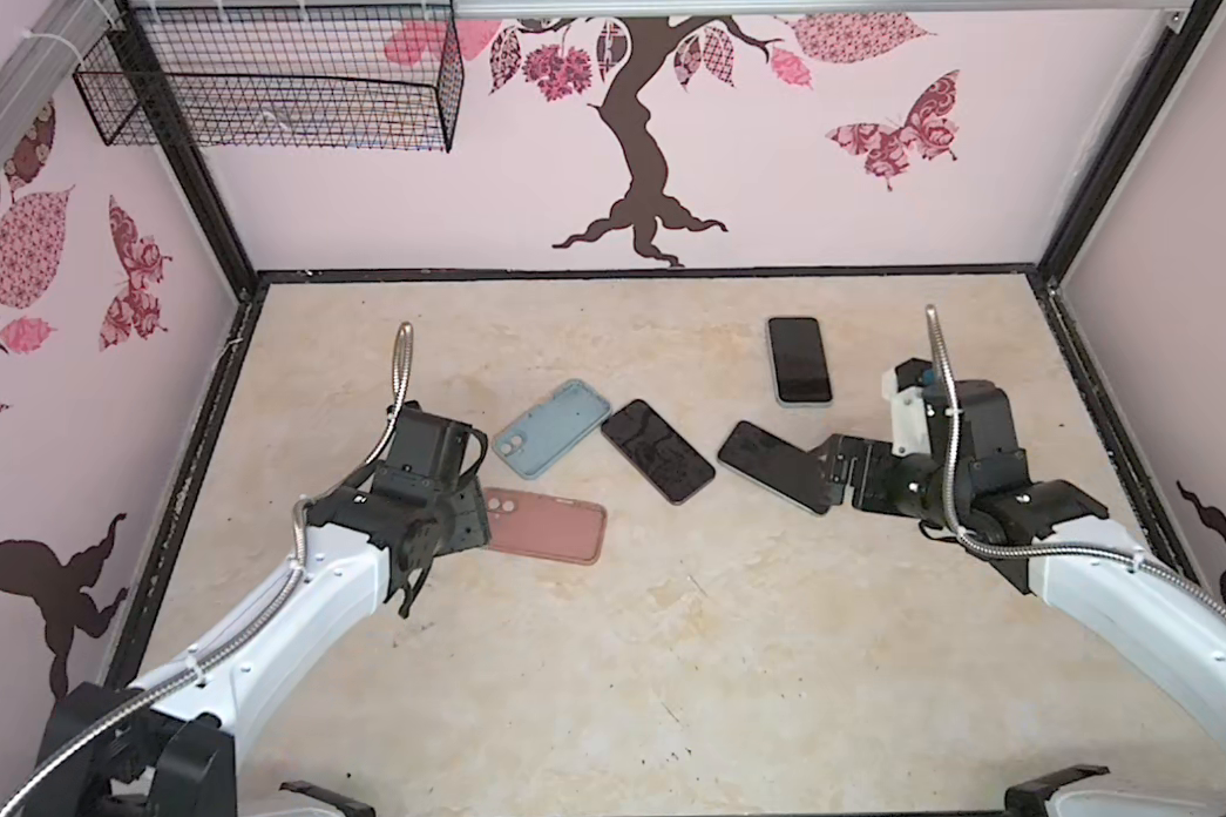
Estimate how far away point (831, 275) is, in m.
1.23
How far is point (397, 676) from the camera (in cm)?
88.5
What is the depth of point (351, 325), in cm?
118.2
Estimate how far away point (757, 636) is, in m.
0.90
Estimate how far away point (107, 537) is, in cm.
94.8
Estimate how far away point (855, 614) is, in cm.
91.7
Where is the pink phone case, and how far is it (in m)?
(799, 371), 1.140 m
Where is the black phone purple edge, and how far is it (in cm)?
(675, 478), 100.1 cm
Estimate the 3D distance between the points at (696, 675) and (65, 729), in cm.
59.1
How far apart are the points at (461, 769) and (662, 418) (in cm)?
45.4
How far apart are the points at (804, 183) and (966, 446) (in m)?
0.60
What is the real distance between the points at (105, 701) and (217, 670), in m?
0.05
